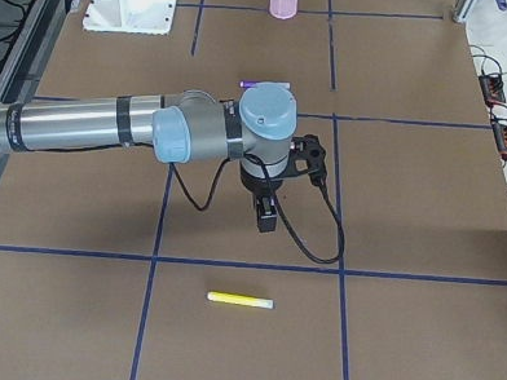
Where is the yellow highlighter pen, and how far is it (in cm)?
(220, 297), 97.0 cm
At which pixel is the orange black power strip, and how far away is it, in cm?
(506, 132), 129.2 cm
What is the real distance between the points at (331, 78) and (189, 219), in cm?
55.4
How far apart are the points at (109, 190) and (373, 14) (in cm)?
93.0
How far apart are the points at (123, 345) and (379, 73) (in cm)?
93.2
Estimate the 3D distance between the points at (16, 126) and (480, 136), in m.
1.060
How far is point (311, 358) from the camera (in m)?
0.912
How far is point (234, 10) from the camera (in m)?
1.473
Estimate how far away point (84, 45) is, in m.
1.390
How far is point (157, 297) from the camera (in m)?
0.978
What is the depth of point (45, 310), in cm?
96.4
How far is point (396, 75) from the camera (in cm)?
133.1
